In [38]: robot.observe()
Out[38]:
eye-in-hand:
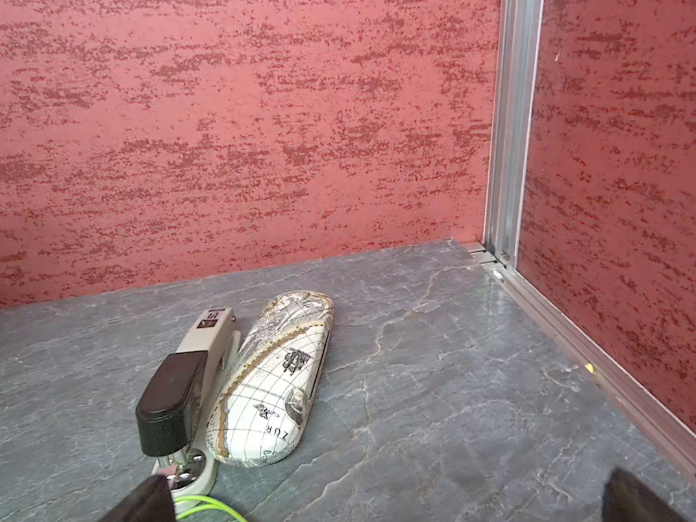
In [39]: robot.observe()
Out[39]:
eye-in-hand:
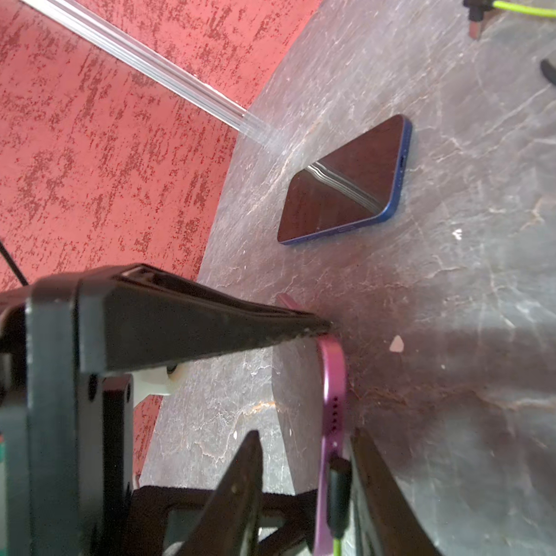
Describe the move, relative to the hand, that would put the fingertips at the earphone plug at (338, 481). Move 1.2 centimetres right, 1.3 centimetres down and 0.1 centimetres back.
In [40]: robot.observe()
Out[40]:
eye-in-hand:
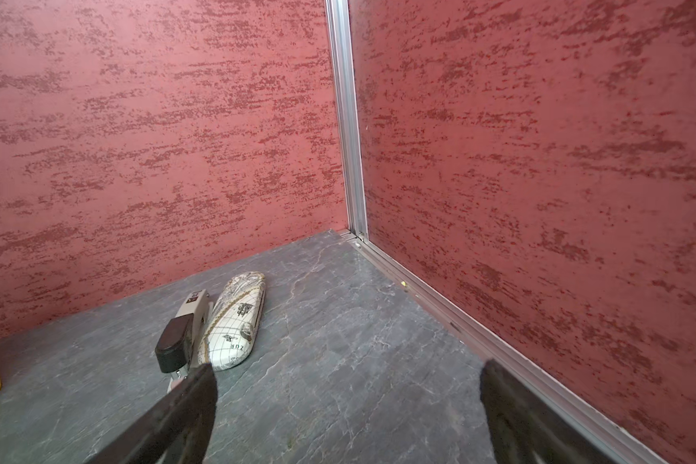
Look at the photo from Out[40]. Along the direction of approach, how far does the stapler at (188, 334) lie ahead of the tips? That'd be 15.1 centimetres.
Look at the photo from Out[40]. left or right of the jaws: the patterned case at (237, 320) Hmm, left.
